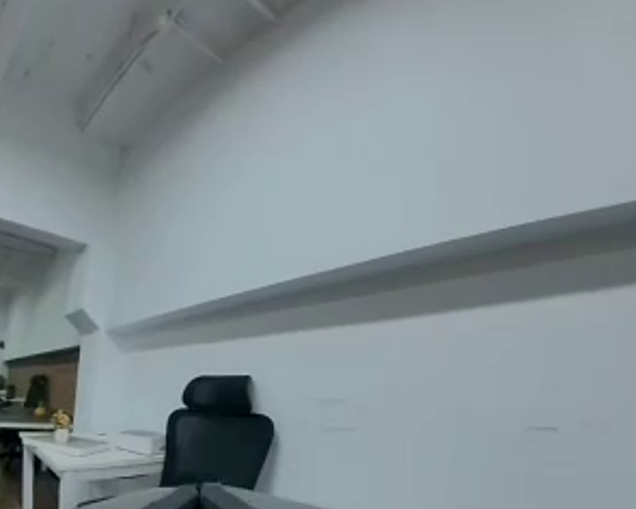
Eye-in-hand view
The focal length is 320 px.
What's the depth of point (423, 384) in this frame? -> 38.5 in
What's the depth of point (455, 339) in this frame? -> 38.8 in
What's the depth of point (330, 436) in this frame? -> 41.3 in
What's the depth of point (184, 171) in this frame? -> 73.2 in
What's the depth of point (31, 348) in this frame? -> 120.0 in
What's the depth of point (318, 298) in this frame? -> 50.2 in
